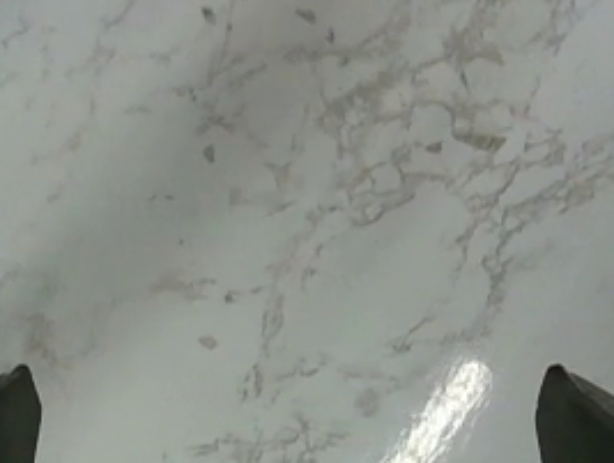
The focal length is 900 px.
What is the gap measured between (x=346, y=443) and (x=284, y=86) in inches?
7.59

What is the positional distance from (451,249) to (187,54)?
202 mm

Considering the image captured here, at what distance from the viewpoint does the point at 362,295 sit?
43.2 centimetres

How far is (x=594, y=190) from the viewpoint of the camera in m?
0.402

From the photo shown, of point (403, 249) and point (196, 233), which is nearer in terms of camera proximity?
point (403, 249)

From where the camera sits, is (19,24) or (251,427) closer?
(251,427)

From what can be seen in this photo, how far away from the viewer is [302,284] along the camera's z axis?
44.8cm

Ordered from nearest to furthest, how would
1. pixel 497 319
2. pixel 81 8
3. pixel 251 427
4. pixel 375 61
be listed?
pixel 497 319 < pixel 251 427 < pixel 375 61 < pixel 81 8

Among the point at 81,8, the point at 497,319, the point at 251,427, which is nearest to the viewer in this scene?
the point at 497,319

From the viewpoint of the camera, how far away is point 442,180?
0.433 meters

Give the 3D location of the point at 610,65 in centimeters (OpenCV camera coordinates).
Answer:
(13.9, -7.5, 41.6)

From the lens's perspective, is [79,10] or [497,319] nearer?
[497,319]

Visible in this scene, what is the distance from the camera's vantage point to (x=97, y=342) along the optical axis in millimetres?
488

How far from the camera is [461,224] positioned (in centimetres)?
42.2

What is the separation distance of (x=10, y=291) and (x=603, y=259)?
33.2 centimetres

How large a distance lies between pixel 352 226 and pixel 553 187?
0.319 ft

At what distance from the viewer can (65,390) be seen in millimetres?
487

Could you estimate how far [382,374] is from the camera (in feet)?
1.364

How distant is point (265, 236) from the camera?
1.522 feet

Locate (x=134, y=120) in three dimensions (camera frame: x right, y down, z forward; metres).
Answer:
(-0.100, -0.063, 0.523)

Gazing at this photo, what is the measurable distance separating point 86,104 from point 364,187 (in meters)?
0.194

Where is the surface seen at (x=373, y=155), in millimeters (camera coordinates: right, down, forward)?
(33, -37, 453)

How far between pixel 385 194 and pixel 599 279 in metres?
0.110
